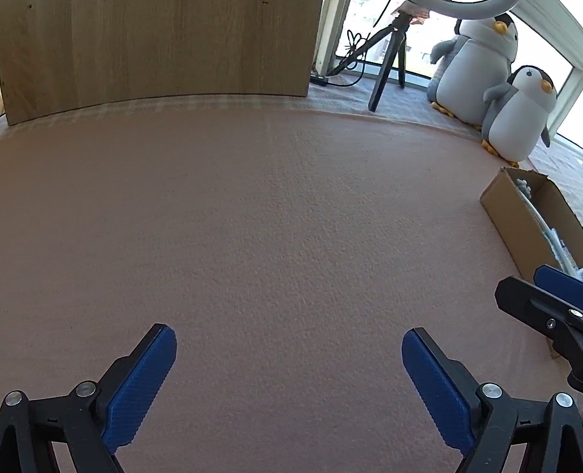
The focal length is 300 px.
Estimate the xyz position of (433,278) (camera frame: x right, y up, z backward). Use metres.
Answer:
(0.142, -0.042, -0.268)

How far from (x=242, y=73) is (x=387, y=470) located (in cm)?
50.6

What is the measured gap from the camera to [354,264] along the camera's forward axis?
0.865ft

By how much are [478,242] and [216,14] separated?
0.47 meters

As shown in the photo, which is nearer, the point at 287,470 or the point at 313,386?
the point at 287,470

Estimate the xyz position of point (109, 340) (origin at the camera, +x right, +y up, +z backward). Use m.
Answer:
(-0.140, -0.079, -0.184)

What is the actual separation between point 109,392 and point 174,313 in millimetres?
153

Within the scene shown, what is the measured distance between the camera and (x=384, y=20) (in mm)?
417

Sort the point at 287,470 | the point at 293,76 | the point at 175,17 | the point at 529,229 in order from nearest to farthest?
1. the point at 287,470
2. the point at 529,229
3. the point at 175,17
4. the point at 293,76

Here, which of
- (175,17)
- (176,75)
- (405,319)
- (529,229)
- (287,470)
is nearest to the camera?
(287,470)

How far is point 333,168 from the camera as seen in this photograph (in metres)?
0.34

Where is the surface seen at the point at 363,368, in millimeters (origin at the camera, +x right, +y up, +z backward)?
(56, -102, -207)

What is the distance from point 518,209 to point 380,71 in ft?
1.03

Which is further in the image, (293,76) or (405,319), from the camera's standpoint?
(293,76)

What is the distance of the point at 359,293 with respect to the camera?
24.7 centimetres

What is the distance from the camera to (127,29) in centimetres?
30.0

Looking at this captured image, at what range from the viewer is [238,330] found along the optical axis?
21.1cm

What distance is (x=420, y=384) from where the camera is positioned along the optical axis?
0.292ft

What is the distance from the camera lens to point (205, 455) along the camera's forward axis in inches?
5.96

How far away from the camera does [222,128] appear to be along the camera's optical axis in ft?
1.17

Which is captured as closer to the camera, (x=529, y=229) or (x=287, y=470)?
(x=287, y=470)

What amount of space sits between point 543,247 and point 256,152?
366 mm

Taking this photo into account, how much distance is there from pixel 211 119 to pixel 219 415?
0.35 m
